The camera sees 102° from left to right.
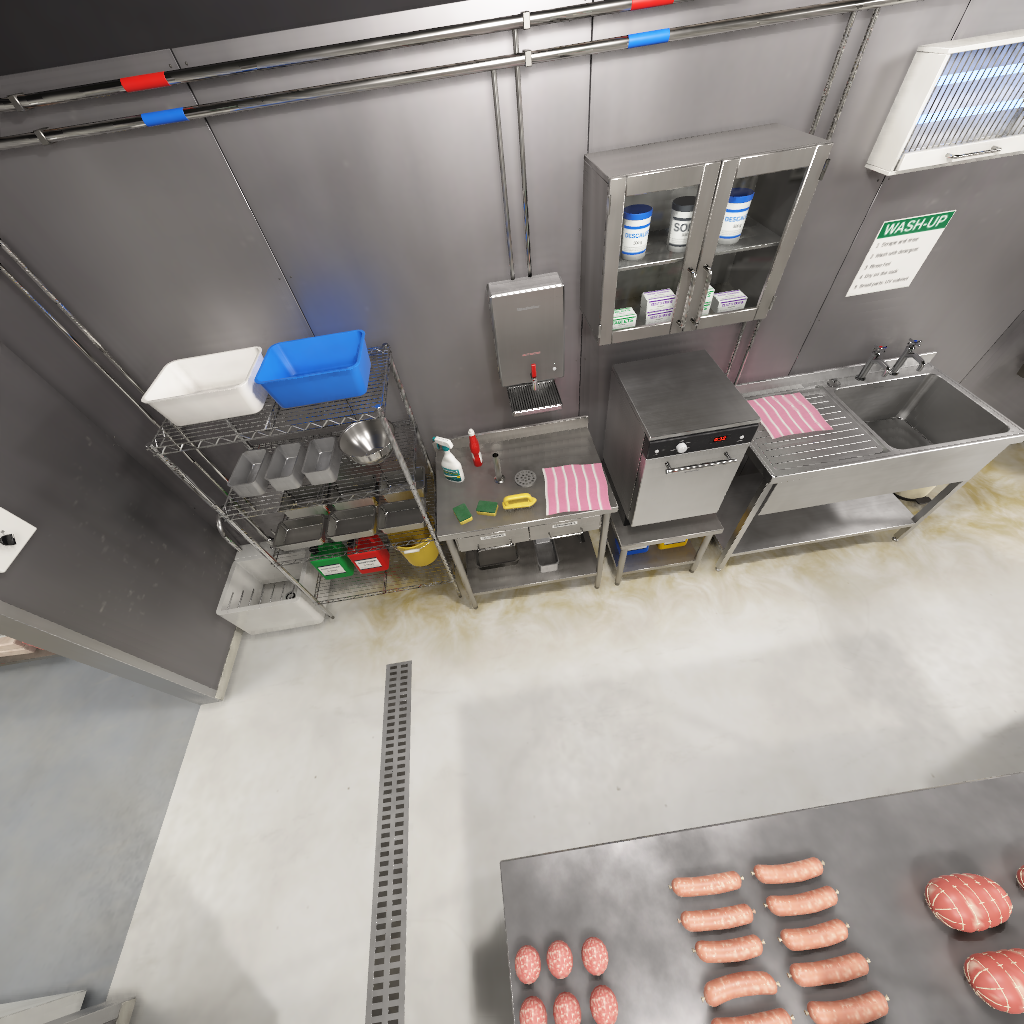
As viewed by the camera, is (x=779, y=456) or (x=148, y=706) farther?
(x=148, y=706)

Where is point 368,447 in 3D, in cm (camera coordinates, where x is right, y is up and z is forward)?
(-68.3, 30.7, 195.5)

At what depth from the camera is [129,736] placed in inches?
91.55

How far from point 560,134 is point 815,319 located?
149.4 centimetres

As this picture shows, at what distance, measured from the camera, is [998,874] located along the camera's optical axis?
3.488 feet

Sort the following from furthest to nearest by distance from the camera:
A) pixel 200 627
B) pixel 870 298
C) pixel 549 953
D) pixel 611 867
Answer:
pixel 200 627
pixel 870 298
pixel 611 867
pixel 549 953

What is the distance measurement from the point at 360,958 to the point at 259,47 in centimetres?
315.1

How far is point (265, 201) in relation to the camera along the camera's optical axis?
1.373m

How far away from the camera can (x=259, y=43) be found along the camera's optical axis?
3.656 ft

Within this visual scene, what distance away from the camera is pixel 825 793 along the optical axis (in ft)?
6.113

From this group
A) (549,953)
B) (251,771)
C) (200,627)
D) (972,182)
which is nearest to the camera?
(549,953)

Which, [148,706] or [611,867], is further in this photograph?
[148,706]

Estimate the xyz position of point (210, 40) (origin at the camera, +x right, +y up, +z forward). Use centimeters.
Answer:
(-80.9, 126.5, 110.2)

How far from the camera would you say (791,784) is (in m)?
1.895

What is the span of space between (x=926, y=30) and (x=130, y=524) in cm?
357.9

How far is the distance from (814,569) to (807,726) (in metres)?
0.957

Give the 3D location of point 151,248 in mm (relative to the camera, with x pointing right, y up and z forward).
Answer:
(-1256, 918, 1431)

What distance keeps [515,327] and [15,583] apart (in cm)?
211.6

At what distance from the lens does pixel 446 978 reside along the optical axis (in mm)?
1628

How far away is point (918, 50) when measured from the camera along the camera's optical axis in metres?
1.291

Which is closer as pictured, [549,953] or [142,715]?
[549,953]

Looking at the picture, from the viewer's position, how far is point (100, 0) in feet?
3.384

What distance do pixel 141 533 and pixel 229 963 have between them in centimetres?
193.4
